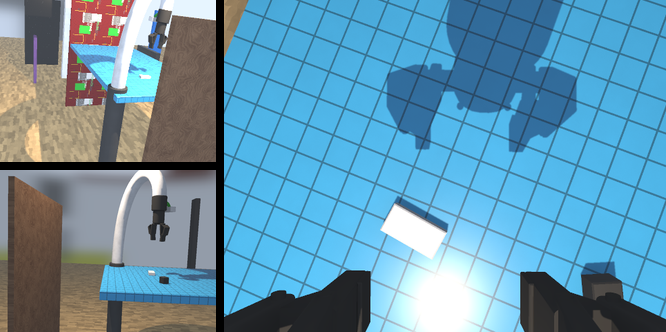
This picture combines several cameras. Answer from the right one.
Query: Can you see if the block seen at (414, 230) is left of the fingertips?
Result: Yes.
Query: Robot, how far forward along the gripper's axis is the block seen at (414, 230) from your fingertips?
Result: 0.154 meters.
